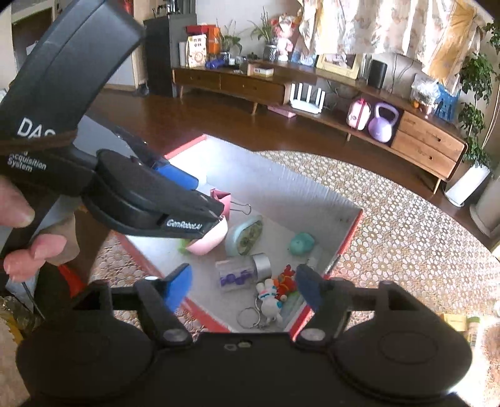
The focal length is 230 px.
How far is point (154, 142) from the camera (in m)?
1.55
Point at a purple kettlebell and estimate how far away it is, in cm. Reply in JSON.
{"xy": [379, 127], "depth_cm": 130.2}
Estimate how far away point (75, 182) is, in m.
0.08
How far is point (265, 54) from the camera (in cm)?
151.9
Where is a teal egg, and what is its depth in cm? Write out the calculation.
Pixel: (302, 243)
Edges: (294, 237), (309, 252)
Span in the image = sqrt((309 - 294)^2 + (252 - 237)^2) = 21 px
Physical span ≈ 3.2 cm
Depth = focal length * physical span / span in the image = 230 * 3.2 / 21 = 35.0 cm
